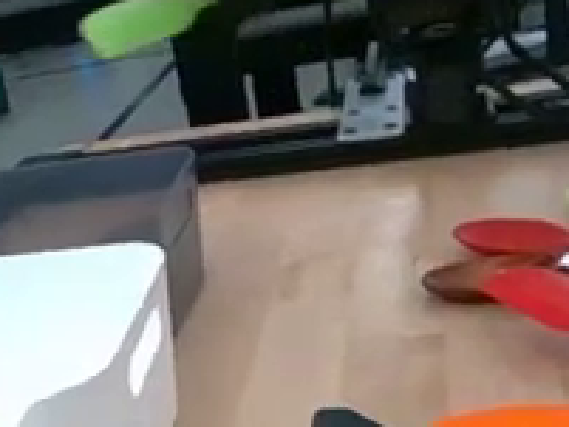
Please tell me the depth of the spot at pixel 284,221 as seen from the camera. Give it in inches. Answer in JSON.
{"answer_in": 25.9}

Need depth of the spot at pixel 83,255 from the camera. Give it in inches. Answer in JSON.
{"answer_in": 17.0}

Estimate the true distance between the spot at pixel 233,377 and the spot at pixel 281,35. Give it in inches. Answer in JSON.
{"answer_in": 26.8}

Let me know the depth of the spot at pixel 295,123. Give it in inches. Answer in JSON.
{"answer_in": 32.6}

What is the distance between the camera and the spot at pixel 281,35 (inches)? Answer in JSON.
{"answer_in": 42.6}

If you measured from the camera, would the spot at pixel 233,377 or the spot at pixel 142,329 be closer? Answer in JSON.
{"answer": "spot at pixel 142,329"}

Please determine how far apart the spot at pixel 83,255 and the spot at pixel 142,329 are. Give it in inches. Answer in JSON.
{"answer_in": 3.0}

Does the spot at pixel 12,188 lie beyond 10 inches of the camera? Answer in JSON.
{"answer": true}

